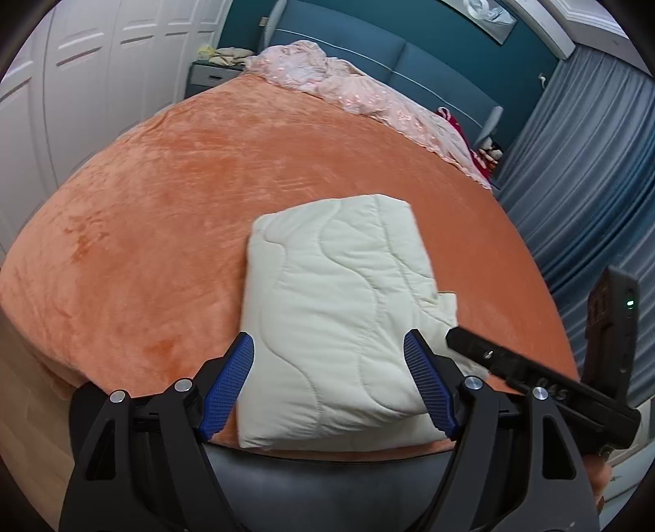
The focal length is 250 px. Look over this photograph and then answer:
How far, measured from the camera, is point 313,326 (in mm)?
225

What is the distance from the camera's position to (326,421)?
0.593ft

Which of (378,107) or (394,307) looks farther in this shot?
(378,107)

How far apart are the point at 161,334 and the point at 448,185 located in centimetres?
116.1

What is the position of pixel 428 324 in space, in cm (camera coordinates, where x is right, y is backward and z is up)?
(9.6, -22.2, -5.5)

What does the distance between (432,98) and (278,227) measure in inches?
73.45

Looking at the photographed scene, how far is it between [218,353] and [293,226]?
0.604ft

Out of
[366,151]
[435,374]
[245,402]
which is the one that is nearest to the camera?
[435,374]

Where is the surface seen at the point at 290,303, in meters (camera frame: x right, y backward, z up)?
(-0.036, -0.244, -0.036)

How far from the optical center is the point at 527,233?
1.50 meters

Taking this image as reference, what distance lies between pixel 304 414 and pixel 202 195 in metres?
0.41

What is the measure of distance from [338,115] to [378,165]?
0.47 metres

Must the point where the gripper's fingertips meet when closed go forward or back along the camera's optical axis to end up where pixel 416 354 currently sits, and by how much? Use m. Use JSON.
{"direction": "back", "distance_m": 0.027}

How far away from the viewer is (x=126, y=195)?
33.9 centimetres

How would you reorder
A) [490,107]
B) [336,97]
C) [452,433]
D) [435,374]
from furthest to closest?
1. [490,107]
2. [336,97]
3. [435,374]
4. [452,433]

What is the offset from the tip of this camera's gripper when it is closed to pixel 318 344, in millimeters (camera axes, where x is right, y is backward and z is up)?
(-7, -84, -34)

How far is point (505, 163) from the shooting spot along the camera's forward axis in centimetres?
188.4

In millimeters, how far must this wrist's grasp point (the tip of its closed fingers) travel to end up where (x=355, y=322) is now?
99

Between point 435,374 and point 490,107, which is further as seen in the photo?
point 490,107

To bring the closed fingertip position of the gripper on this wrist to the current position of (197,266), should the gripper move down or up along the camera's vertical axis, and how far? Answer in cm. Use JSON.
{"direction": "up", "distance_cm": 3.5}

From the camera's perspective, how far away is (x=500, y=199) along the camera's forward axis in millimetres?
1845

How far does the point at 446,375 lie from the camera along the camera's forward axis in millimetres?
80

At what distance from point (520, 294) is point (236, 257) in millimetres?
892

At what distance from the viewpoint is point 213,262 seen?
34.4 centimetres

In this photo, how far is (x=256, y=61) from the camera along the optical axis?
1113mm

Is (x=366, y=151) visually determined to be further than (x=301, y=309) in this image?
Yes

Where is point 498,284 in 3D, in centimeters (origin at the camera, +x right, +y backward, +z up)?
(53.0, -65.0, -5.6)
